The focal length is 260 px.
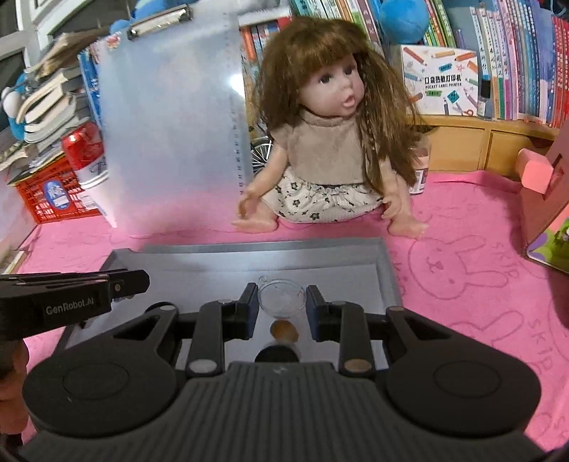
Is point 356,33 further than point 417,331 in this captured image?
Yes

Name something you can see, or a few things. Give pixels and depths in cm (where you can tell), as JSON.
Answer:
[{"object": "doll", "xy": [330, 141], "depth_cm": 26.3}, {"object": "pink stand", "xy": [548, 198]}, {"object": "black cap", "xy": [277, 355], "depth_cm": 17.8}, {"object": "clear round lid", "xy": [281, 297]}, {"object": "brown nut", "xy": [283, 329], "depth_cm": 18.7}]

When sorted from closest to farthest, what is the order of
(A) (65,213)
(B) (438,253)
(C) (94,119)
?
(B) (438,253)
(C) (94,119)
(A) (65,213)

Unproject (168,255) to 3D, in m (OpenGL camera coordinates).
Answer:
(-0.118, -0.031, -0.262)

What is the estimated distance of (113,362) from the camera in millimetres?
50

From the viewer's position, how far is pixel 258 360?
177 mm

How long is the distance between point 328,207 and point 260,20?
10.08 inches

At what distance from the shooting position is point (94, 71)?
28.3 centimetres

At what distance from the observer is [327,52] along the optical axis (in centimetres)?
19.2

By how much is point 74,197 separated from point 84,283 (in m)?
0.457

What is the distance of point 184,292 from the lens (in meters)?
0.243

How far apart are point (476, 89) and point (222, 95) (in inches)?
13.45

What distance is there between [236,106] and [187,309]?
23.4 centimetres

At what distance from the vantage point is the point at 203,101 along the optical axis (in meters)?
0.298

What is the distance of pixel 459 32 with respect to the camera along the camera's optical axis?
0.238 m

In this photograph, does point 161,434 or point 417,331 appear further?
point 417,331

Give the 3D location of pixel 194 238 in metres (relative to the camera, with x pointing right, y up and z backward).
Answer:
(-0.109, -0.015, -0.321)

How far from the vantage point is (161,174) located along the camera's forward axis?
0.327 meters
